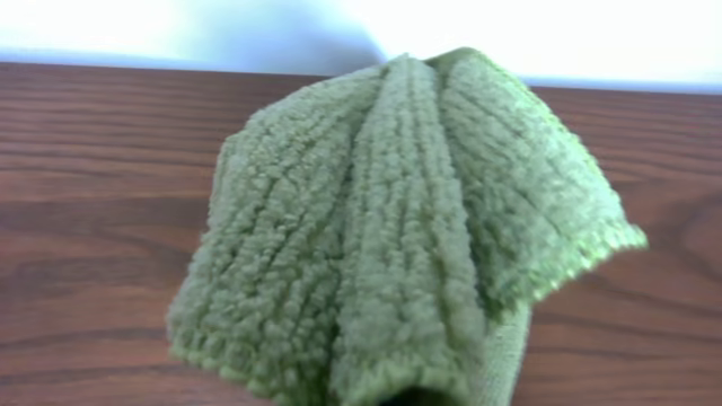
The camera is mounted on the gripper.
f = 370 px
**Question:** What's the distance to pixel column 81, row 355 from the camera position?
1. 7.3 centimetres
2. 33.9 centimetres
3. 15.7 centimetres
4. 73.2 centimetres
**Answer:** 3. 15.7 centimetres

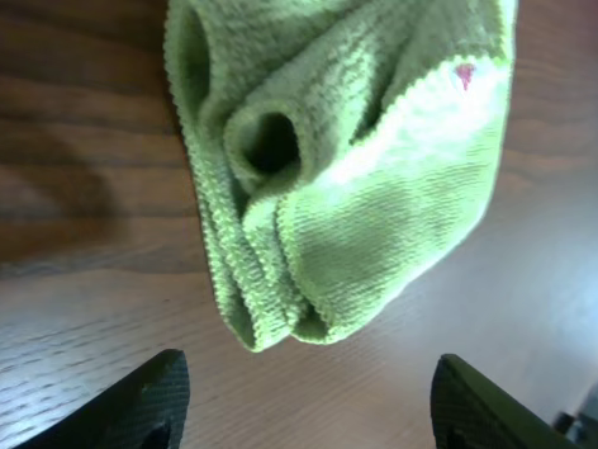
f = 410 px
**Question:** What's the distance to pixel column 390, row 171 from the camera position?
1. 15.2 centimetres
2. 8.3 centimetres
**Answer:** 1. 15.2 centimetres

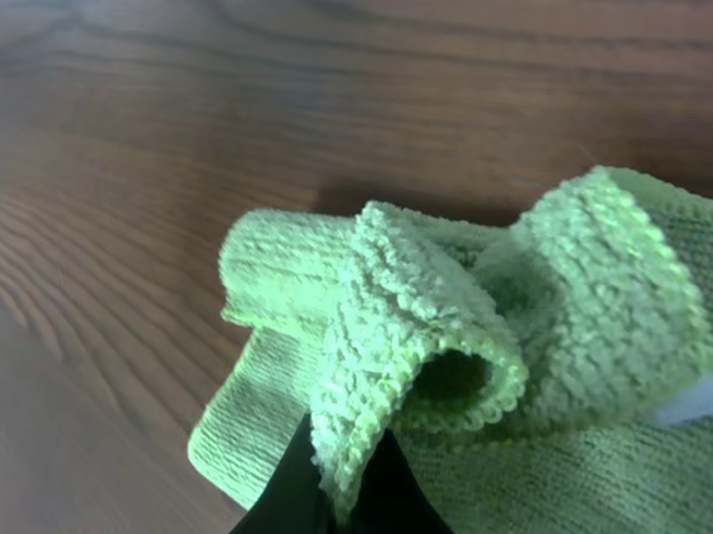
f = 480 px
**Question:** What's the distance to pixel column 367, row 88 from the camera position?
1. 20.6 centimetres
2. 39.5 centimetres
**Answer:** 1. 20.6 centimetres

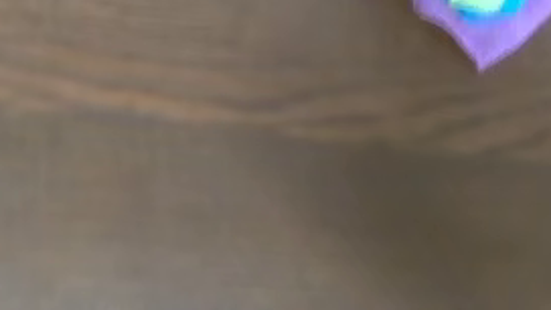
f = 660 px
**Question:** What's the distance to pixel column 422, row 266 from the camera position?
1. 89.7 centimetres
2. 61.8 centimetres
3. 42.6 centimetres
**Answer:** 3. 42.6 centimetres

